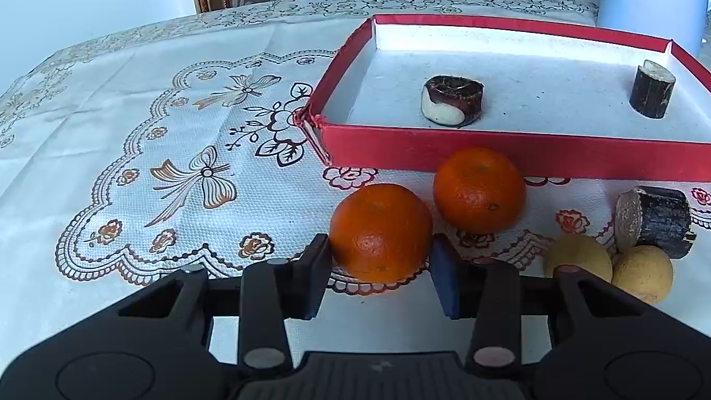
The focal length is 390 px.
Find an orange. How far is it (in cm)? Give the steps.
Location: (382, 226)
Edge pixels: (329, 232), (431, 232)
Size in the image = 431 - 329 = 102 px
Real size ≈ 3.9 cm
Depth = focal length · real size / size in the image = 390 · 3.9 / 102 = 14.9 cm
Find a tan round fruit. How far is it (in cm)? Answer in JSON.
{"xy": [644, 271], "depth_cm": 12.8}
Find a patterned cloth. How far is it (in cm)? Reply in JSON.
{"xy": [149, 151], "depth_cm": 25.1}
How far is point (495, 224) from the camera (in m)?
0.17
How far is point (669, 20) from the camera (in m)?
0.34
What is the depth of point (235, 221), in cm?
19.3
